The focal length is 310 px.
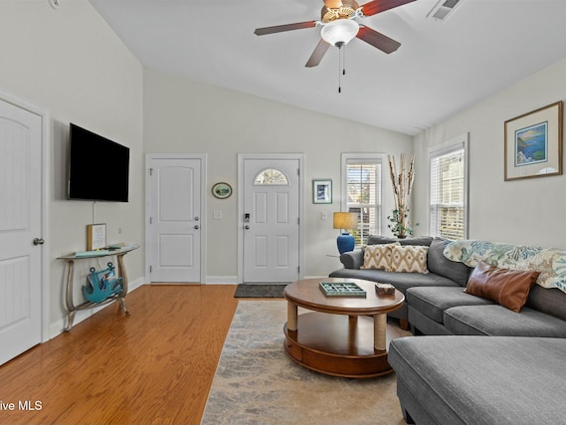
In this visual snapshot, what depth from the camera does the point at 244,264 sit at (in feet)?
16.0

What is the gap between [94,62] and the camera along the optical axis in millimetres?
3398

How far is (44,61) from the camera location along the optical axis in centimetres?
264

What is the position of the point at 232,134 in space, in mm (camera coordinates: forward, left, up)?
(4843, 815, 1235)

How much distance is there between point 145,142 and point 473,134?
4498 millimetres

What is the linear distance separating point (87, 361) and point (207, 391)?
3.54ft

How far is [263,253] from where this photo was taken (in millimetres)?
4896

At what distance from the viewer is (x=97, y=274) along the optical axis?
309 cm

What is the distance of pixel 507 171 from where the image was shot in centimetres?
307

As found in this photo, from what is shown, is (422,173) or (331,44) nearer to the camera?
(331,44)

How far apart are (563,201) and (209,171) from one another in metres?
4.13

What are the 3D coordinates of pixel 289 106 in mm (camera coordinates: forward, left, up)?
(4897, -104, 1699)

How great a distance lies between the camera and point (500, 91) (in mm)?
3177

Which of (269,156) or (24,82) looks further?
(269,156)

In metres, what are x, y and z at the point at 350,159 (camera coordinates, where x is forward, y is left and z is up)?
(5.01, -1.09, 0.85)

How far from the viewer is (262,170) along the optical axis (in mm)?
4876

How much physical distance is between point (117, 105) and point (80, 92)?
0.82m

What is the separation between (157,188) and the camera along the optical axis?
4747 mm

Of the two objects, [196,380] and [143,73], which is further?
[143,73]

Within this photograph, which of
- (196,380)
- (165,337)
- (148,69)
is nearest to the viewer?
(196,380)

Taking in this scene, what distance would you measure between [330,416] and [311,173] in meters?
3.66

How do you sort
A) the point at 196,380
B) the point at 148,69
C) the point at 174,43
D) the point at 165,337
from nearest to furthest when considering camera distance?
1. the point at 196,380
2. the point at 165,337
3. the point at 174,43
4. the point at 148,69

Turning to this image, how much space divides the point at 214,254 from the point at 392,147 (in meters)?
3.33
